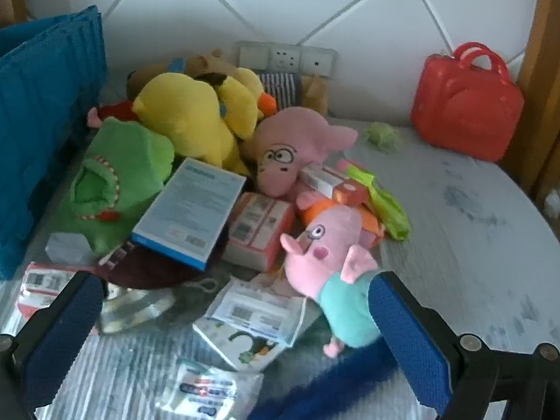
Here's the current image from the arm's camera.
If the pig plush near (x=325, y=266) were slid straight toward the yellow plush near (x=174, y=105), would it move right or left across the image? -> Left.
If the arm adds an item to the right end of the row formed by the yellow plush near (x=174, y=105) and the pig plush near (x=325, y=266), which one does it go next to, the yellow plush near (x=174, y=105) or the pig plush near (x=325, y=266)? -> The pig plush.
